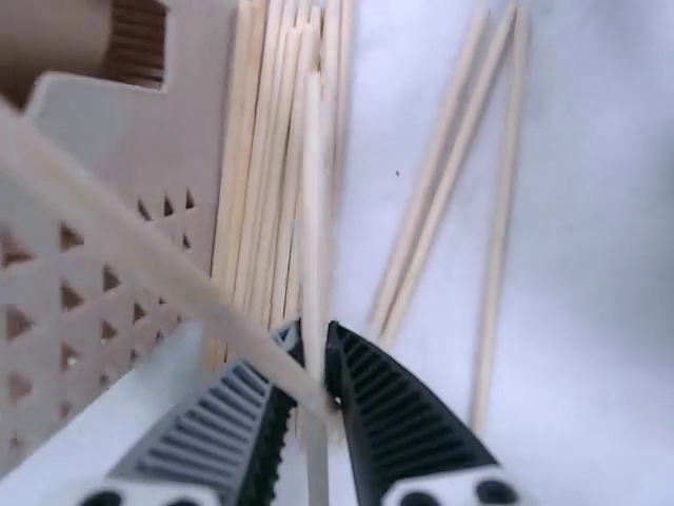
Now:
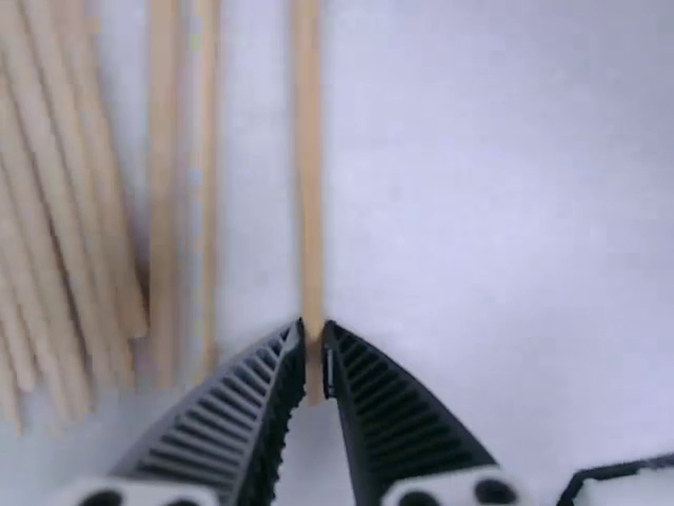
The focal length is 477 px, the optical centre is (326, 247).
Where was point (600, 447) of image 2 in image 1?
out of view
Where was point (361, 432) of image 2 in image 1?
on the gripper
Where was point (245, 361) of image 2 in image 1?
on the gripper
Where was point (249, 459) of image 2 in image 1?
on the gripper
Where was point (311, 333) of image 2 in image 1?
hidden
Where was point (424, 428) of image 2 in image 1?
on the gripper
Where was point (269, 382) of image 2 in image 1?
on the gripper
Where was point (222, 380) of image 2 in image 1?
on the gripper
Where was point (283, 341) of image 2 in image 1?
on the gripper
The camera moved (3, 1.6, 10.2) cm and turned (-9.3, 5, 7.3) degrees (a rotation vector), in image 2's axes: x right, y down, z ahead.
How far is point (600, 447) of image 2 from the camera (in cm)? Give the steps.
In image 1: out of view, so can't triangulate
Depth by eye ≈ 14.0 cm
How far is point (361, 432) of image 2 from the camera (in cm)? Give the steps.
In image 1: it moves with the camera, so can't triangulate
Depth by eye ≈ 9.6 cm
